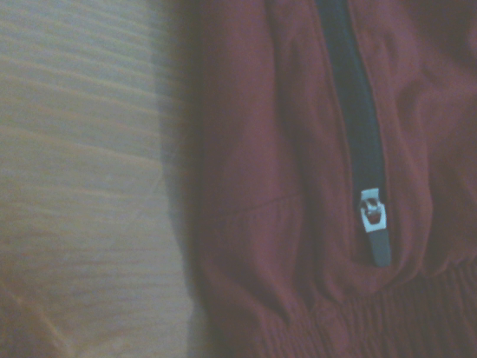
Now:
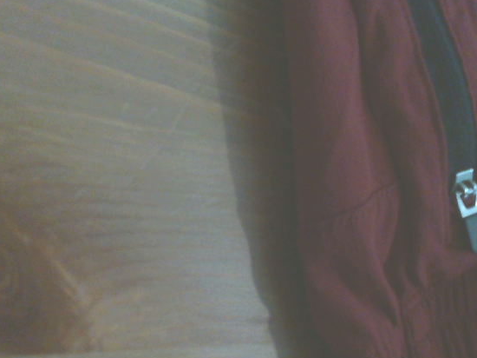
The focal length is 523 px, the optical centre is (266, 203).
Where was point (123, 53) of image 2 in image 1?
[105, 132]
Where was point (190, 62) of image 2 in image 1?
[165, 135]
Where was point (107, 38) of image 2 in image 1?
[90, 120]
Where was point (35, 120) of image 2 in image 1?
[27, 196]
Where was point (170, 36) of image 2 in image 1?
[147, 114]
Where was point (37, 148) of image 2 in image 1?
[29, 220]
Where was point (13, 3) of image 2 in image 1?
[8, 97]
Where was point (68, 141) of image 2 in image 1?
[56, 212]
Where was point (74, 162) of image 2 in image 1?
[61, 231]
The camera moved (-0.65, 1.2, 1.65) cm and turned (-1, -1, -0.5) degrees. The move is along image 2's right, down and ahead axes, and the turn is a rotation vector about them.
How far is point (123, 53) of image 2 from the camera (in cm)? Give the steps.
Same point in image 1: (105, 132)
Lens distortion: small
With the camera's turn undone = (105, 132) rotated by (1, 1, 0.5) degrees = (115, 122)
Shift in y = 122 - 53 = 69 px
Pixels from centre = 122 - 203 = -81 px
Depth = (focal length * move down - pixels from centre * move ahead) / shift = (523 * 1.2 - (-81) * 1.65) / 69 = (627.6 - (-133.65)) / 69 = 761.25 / 69 = 11.0 cm
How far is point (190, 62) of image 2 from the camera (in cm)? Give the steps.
Same point in image 1: (165, 135)
Lens distortion: small
With the camera's turn undone = (165, 135) rotated by (1, 1, 0.5) degrees = (175, 125)
Shift in y = 125 - 62 = 63 px
Pixels from centre = 125 - 203 = -78 px
Depth = (focal length * move down - pixels from centre * move ahead) / shift = (523 * 1.2 - (-78) * 1.65) / 63 = (627.6 - (-128.7)) / 63 = 756.3 / 63 = 12.0 cm
